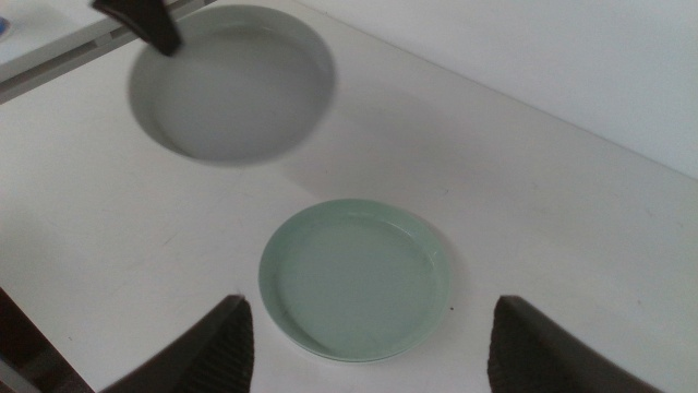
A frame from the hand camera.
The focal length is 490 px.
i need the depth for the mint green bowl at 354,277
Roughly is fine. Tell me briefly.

Around 0.49m.

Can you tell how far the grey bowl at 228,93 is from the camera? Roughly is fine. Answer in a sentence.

Its depth is about 0.45m.

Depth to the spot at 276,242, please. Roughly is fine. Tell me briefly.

0.50m from the camera.

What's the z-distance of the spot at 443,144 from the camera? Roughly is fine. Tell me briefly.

Close to 0.62m.

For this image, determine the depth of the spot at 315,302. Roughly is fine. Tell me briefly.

0.47m, roughly.

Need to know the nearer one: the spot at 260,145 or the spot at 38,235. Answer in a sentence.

I'd say the spot at 260,145.

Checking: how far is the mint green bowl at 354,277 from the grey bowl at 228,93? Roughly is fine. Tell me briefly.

Roughly 0.21m in a straight line.

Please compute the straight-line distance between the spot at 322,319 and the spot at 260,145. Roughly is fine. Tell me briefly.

roughly 0.17m

